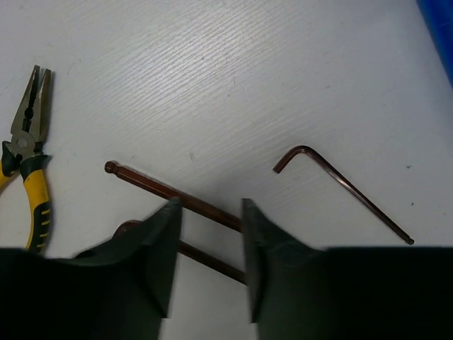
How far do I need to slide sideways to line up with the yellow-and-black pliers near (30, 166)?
For the yellow-and-black pliers near (30, 166): 5.7 in left.
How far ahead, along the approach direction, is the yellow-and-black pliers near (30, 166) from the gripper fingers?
Approximately 2.3 in.
